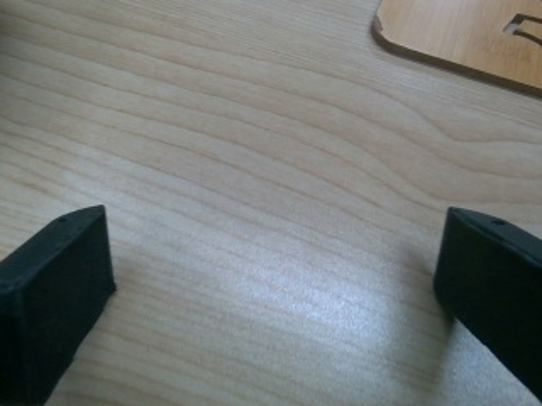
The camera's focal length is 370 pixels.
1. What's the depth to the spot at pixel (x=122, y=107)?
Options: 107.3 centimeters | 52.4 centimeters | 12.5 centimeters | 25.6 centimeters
12.5 centimeters
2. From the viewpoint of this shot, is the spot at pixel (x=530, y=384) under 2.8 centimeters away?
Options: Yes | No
No
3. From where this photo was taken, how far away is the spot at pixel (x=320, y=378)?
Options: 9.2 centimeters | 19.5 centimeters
9.2 centimeters
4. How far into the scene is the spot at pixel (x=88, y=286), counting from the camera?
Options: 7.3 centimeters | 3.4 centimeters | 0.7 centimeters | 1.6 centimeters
7.3 centimeters
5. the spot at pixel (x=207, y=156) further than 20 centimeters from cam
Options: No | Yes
No
